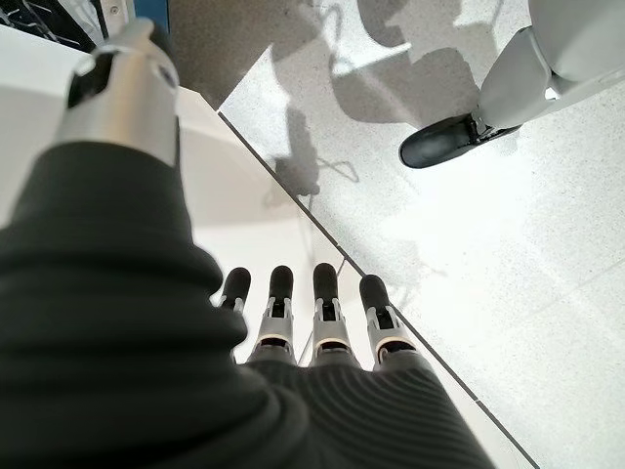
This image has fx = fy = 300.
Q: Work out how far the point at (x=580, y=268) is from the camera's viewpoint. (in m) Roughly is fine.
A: ~0.52 meters.
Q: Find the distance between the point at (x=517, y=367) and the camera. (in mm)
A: ~558 millimeters.
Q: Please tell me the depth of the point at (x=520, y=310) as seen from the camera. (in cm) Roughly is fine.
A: ~55 centimeters.
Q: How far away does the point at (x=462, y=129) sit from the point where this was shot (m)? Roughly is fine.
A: ~0.51 meters.
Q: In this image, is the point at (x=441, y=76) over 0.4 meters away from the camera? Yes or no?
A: Yes.
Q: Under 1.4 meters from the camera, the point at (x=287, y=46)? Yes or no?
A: Yes.
